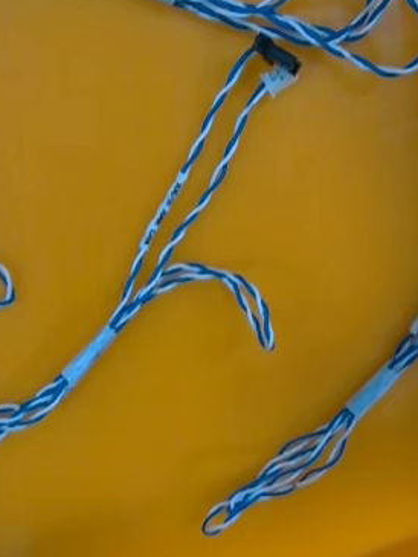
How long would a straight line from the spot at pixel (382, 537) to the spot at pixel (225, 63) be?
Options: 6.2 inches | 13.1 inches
6.2 inches
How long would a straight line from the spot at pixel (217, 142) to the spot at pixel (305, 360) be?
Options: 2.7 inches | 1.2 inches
2.7 inches
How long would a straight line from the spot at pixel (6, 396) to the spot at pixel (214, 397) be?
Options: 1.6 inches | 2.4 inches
2.4 inches
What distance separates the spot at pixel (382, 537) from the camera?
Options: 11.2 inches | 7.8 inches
7.8 inches
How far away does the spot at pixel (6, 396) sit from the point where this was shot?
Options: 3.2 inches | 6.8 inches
6.8 inches
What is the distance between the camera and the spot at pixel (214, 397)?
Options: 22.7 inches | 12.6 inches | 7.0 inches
7.0 inches
